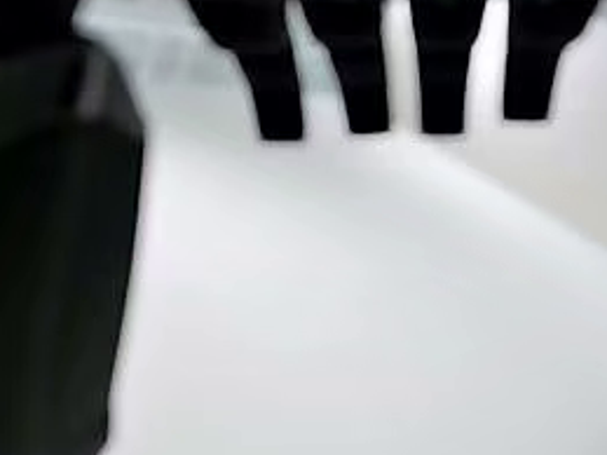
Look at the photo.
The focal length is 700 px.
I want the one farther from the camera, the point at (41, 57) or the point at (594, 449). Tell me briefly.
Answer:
The farther one is the point at (594, 449).
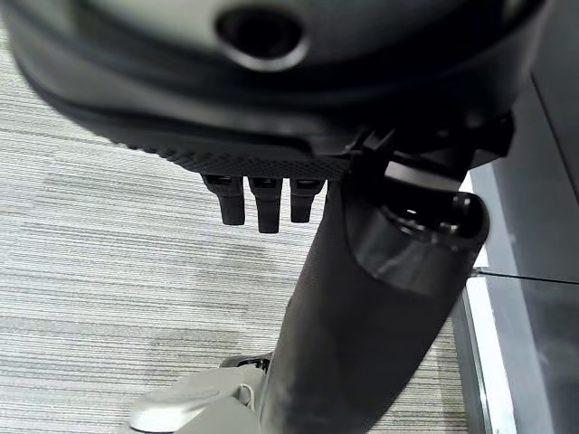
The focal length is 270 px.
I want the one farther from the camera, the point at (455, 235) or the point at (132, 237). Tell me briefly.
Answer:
The farther one is the point at (132, 237).
